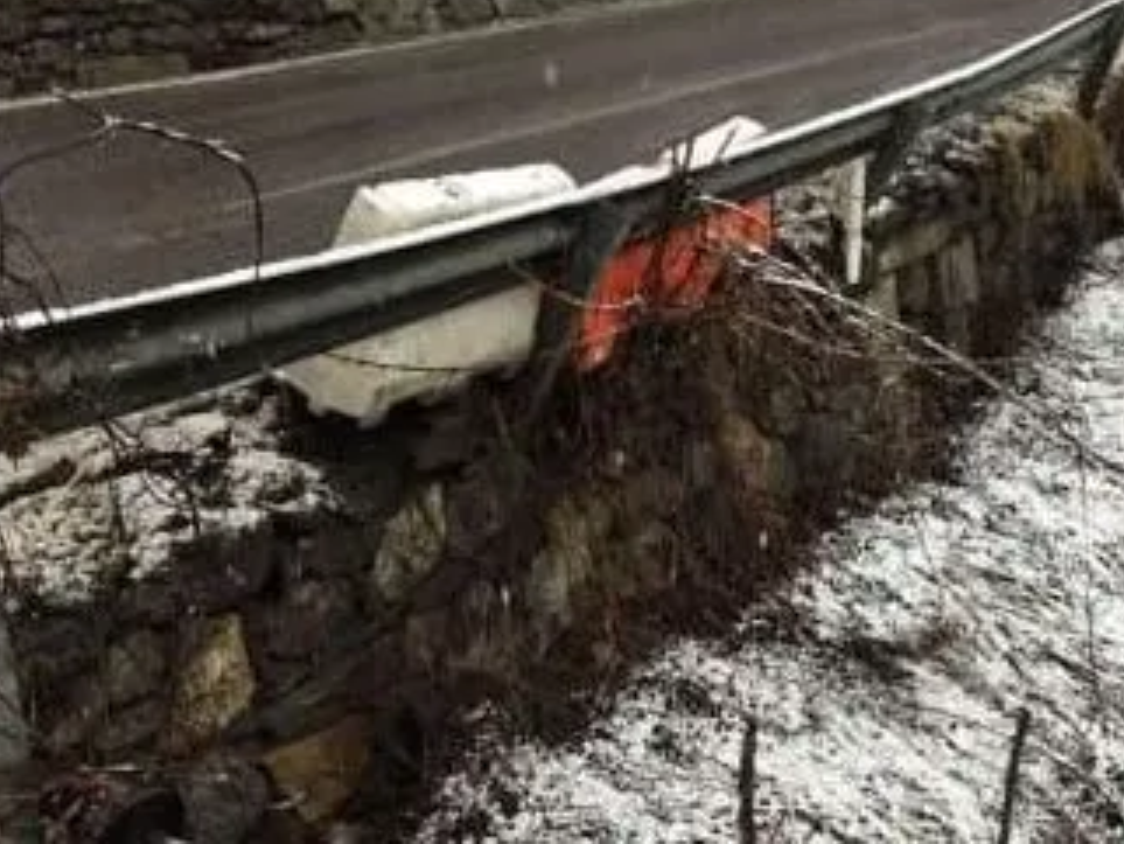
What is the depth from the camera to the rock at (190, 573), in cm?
393.0
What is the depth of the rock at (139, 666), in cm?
376.7
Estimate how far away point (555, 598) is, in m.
4.99
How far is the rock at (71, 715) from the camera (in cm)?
362.7
